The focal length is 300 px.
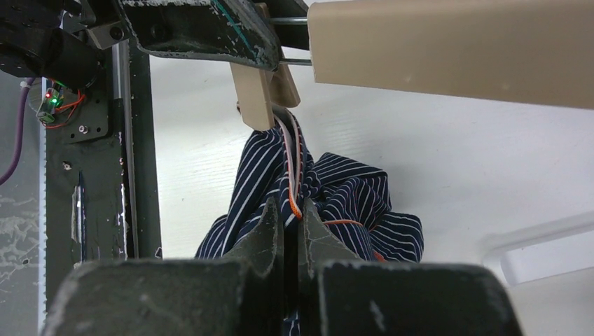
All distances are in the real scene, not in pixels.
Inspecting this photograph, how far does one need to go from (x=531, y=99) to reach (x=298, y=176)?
3.79 inches

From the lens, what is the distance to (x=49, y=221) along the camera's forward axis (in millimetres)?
388

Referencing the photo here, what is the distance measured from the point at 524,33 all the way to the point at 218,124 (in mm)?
331

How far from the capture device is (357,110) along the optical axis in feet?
1.103

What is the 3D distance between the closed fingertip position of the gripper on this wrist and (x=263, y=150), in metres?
0.042

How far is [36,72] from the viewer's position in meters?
0.332

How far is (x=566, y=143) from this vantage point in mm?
292

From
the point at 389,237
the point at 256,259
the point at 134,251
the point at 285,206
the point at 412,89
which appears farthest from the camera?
the point at 134,251

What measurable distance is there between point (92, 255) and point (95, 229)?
0.104ft

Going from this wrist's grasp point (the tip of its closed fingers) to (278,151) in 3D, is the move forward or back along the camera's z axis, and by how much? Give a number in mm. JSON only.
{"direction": "forward", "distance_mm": 20}

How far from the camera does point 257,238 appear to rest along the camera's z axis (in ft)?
0.304

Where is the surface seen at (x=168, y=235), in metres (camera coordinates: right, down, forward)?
(-0.151, 0.079, 0.358)

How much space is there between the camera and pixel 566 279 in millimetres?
276

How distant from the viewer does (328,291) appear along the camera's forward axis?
33 millimetres

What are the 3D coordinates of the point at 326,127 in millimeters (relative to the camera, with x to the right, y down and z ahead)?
(34, -46, 340)

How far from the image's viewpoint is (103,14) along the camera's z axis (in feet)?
0.468

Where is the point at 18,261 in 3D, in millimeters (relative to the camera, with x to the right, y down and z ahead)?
(-359, 120, 389)

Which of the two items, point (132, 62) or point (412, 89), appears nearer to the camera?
point (412, 89)

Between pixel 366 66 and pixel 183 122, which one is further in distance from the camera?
pixel 183 122

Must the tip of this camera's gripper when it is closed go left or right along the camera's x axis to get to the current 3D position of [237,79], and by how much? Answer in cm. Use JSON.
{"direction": "left", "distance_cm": 2.6}

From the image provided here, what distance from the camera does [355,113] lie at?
1.103 ft

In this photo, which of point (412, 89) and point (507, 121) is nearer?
point (412, 89)

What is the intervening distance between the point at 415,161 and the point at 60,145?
0.450 metres

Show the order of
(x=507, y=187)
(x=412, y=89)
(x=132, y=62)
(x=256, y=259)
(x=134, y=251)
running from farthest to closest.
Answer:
1. (x=132, y=62)
2. (x=134, y=251)
3. (x=507, y=187)
4. (x=412, y=89)
5. (x=256, y=259)

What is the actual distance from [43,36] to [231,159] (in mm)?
232

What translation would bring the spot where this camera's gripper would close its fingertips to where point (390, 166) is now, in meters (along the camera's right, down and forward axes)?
(0.102, -0.019, 0.171)

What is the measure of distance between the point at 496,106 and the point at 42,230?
0.561 meters
